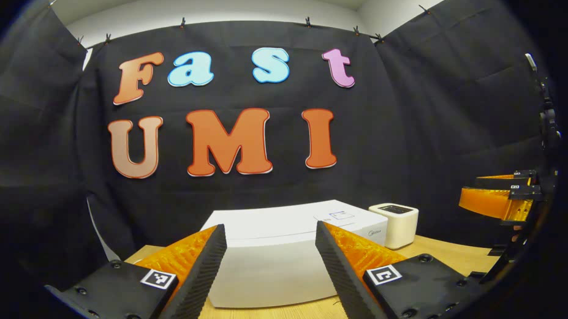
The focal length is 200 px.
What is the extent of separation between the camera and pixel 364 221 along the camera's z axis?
15.47 inches

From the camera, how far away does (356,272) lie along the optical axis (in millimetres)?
83

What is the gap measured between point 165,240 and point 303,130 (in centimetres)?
88.2

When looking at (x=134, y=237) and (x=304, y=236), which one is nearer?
(x=304, y=236)

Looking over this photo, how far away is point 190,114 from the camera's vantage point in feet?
2.459

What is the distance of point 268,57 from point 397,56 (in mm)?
922

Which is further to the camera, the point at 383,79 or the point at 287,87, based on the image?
the point at 383,79

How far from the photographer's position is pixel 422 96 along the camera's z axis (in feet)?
2.938

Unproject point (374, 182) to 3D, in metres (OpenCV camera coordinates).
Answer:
(0.486, 0.148, 0.965)

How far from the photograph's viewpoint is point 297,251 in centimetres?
34.8

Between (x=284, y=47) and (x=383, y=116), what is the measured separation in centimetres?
71.6

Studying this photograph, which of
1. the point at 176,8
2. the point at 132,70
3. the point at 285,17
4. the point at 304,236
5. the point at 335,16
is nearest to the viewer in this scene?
the point at 304,236

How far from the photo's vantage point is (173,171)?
0.730m

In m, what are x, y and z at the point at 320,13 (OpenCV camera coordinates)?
(0.405, -1.564, 1.365)

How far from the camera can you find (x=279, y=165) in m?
0.855

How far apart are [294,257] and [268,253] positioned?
0.054 metres

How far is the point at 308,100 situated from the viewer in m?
0.913
